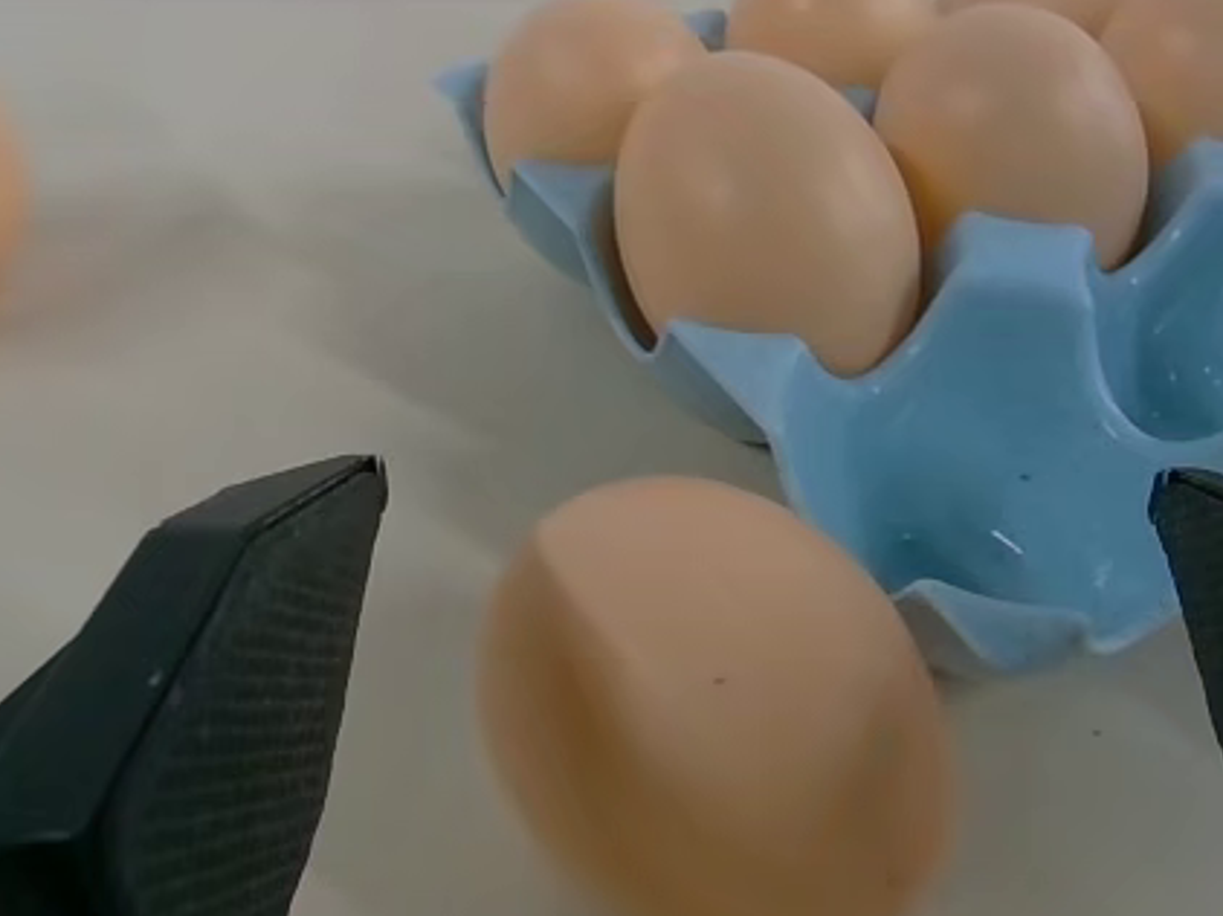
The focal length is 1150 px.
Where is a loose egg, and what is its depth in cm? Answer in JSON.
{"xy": [711, 720], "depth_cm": 9.6}
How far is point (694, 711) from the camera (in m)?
0.096
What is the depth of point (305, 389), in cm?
18.0
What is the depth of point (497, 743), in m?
0.107
